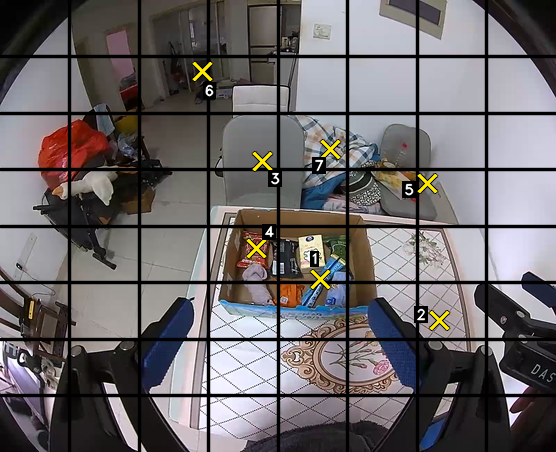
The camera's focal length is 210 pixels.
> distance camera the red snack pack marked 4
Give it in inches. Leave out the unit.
21.8
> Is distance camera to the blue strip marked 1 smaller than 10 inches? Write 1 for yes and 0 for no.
0
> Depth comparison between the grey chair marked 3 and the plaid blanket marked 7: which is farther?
plaid blanket
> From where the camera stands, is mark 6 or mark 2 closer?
mark 2
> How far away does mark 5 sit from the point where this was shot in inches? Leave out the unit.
46.5
